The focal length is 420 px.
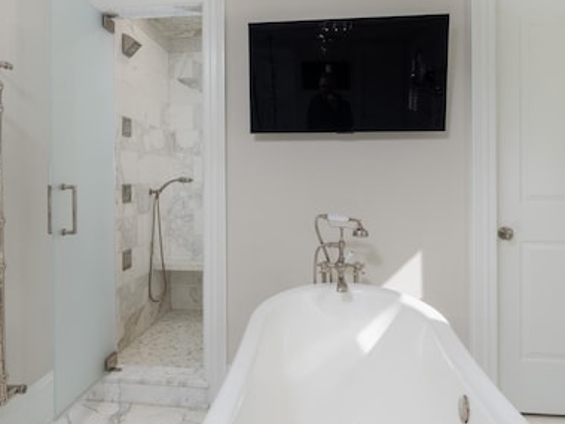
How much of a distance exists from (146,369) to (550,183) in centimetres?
230

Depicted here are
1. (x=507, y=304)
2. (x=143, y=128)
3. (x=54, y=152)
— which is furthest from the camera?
(x=143, y=128)

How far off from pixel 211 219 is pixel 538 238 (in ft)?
5.25

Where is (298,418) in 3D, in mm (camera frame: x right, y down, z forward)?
(49, 779, 1668)

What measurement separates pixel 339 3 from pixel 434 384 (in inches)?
67.8

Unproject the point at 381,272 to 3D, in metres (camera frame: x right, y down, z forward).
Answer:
(0.48, 0.29, 2.15)

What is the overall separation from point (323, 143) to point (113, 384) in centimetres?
169

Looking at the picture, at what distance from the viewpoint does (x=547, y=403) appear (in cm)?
222

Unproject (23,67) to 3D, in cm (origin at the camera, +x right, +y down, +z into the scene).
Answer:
(-116, -65, 171)

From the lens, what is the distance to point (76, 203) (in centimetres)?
198

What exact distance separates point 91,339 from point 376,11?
2246 millimetres

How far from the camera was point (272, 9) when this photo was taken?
6.78 ft

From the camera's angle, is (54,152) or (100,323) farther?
(100,323)

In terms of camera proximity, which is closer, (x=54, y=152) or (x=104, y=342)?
(x=54, y=152)

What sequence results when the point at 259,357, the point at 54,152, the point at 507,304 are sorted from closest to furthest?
the point at 259,357
the point at 54,152
the point at 507,304

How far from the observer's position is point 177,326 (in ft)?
10.5

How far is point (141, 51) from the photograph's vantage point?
9.46 feet

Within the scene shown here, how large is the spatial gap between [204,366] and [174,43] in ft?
8.31

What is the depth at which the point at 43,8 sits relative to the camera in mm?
1831

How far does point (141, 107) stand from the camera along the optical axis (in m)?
2.95

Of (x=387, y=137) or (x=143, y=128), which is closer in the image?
(x=387, y=137)

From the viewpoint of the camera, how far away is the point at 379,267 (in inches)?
84.6

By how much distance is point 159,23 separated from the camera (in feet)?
10.2
